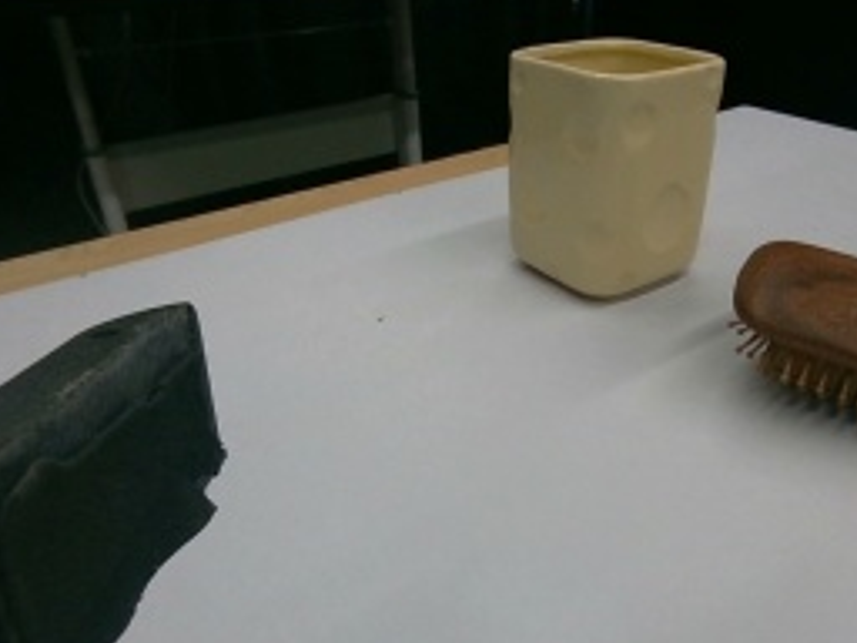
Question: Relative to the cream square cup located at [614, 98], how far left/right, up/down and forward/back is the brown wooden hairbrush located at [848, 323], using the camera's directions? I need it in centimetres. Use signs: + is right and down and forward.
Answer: 7.9, 9.7, -4.6

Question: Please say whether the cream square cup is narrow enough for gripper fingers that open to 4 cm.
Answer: No.

